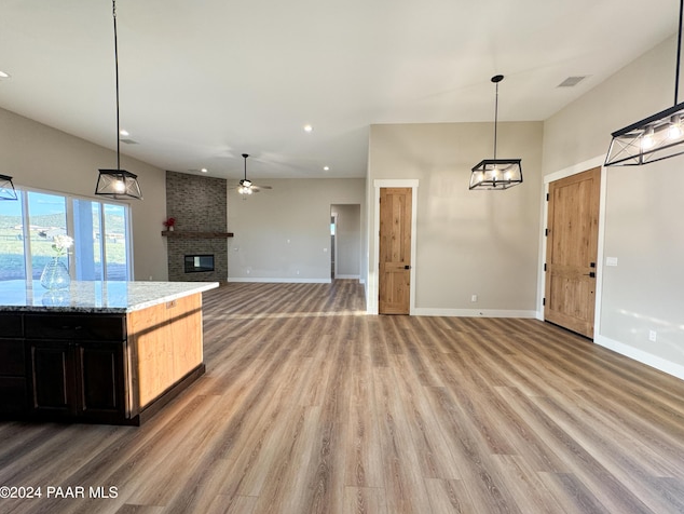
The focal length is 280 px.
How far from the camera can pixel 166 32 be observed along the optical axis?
2.87 meters

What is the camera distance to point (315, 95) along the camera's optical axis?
411 centimetres

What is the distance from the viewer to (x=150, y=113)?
186 inches

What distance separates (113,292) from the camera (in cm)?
242

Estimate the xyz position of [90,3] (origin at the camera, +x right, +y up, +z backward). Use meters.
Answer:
(-2.26, 2.27, -2.52)

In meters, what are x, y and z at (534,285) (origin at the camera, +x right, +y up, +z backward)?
(3.50, -0.52, -5.07)

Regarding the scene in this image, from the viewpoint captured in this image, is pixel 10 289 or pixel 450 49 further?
pixel 450 49

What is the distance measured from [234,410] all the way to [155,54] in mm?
3882

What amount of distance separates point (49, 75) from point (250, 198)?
20.3 ft

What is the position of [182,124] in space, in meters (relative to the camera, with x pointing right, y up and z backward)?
(-2.92, 2.43, -5.15)

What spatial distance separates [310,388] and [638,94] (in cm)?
491

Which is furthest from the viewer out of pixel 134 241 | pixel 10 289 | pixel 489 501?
pixel 134 241

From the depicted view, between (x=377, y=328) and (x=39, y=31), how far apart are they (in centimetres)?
525

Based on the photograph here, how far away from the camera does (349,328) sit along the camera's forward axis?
447 centimetres

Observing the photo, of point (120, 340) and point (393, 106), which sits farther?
point (393, 106)

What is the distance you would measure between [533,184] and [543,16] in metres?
2.99

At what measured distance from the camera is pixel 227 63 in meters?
3.36

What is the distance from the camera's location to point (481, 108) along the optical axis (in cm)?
447

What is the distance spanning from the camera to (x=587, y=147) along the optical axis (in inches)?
157

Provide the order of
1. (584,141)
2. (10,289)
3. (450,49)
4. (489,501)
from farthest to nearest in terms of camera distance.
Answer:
(584,141)
(450,49)
(10,289)
(489,501)

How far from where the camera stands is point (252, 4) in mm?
2526

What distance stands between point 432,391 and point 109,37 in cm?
481

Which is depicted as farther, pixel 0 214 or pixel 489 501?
pixel 0 214
